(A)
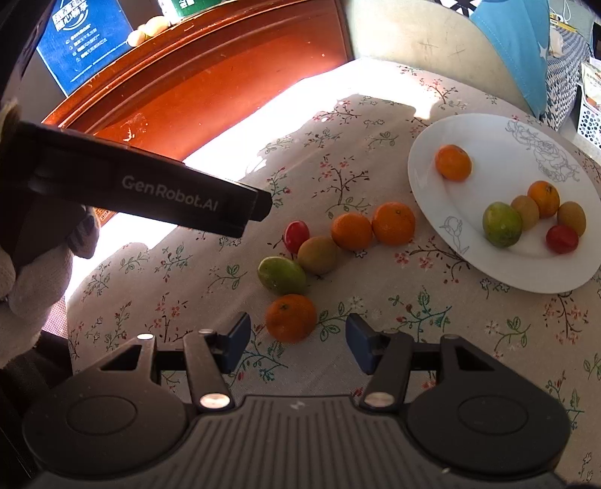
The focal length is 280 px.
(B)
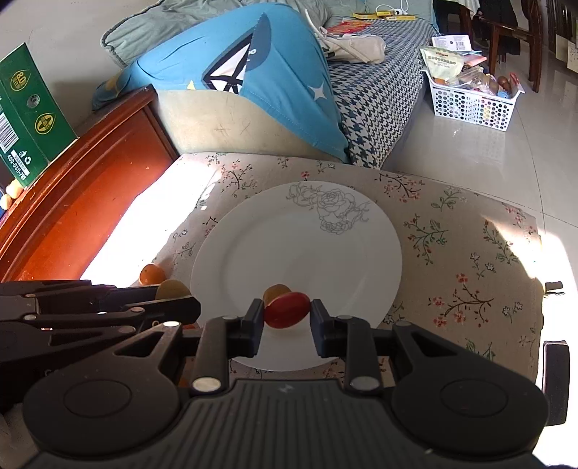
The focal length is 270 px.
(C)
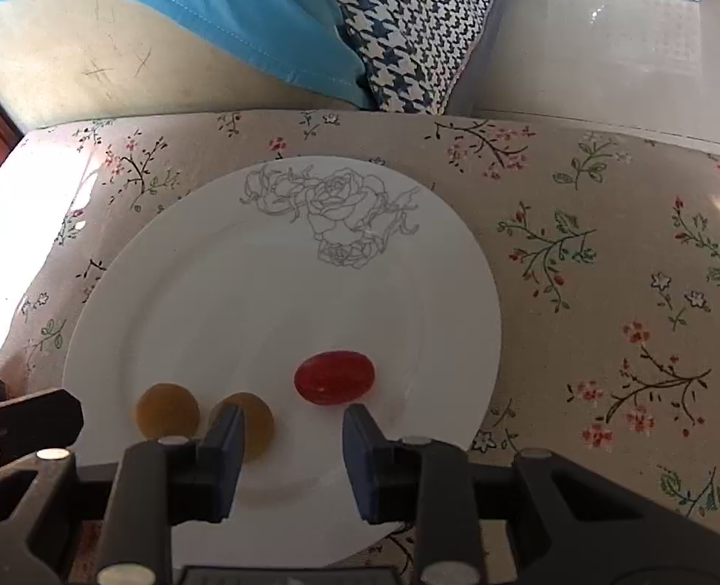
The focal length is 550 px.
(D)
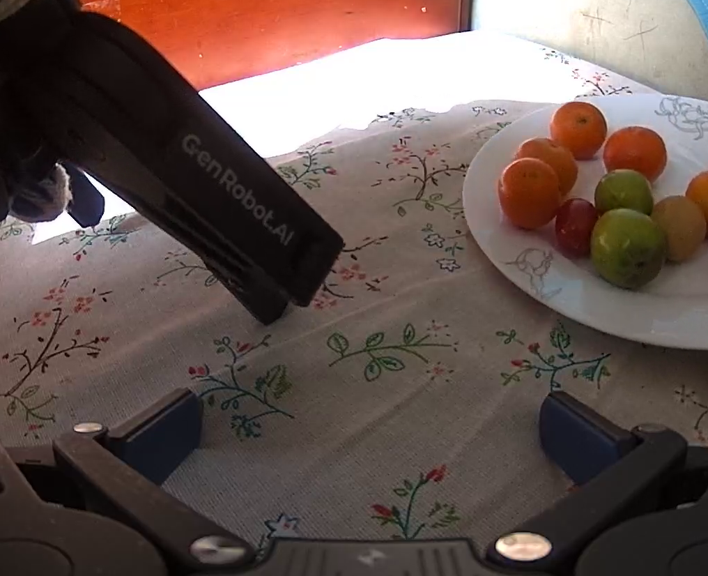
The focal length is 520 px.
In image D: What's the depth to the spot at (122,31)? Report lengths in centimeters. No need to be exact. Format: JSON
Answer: {"answer_cm": 9}
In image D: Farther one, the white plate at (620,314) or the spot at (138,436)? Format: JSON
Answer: {"answer": "white plate at (620,314)"}
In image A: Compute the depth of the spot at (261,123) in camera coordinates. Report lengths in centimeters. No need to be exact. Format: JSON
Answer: {"answer_cm": 34}
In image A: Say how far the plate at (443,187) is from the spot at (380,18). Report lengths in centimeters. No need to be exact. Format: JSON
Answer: {"answer_cm": 32}
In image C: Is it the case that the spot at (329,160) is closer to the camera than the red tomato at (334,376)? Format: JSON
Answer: {"answer": false}
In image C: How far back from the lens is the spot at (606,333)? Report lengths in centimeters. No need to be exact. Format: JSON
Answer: {"answer_cm": 21}
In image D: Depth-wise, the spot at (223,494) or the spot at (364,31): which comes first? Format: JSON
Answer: {"answer": "spot at (223,494)"}
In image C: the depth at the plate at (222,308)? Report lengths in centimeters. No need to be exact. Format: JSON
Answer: {"answer_cm": 26}
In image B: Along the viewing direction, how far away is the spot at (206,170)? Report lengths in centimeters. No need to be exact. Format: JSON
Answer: {"answer_cm": 41}
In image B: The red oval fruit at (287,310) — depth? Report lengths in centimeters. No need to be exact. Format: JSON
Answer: {"answer_cm": 13}
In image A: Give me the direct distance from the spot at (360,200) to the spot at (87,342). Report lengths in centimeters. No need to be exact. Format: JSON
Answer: {"answer_cm": 30}
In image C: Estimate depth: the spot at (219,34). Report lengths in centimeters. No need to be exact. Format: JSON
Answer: {"answer_cm": 28}
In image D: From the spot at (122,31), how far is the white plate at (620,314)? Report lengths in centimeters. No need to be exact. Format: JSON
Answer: {"answer_cm": 18}
